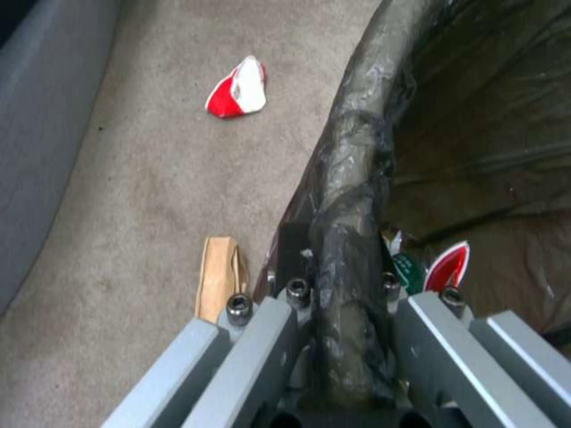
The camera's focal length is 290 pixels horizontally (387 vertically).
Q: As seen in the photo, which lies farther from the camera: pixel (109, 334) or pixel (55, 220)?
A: pixel (55, 220)
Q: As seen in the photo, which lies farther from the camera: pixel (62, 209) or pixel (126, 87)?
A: pixel (126, 87)
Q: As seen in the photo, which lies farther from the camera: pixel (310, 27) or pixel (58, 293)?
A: pixel (310, 27)
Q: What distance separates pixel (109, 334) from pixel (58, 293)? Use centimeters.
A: 11.7cm
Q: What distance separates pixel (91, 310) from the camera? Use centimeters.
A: 48.9cm
